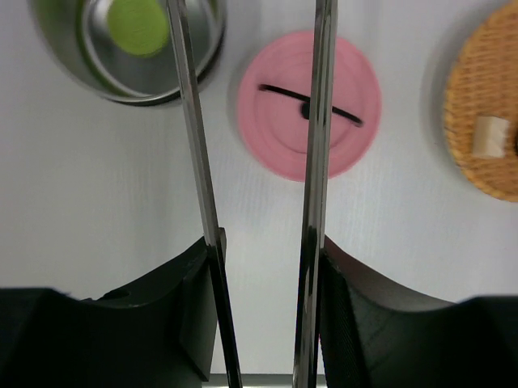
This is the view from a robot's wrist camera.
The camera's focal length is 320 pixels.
[request] How far away from the fingertips is the steel lunch box @ (89, 60)?
[reply] About 200 mm
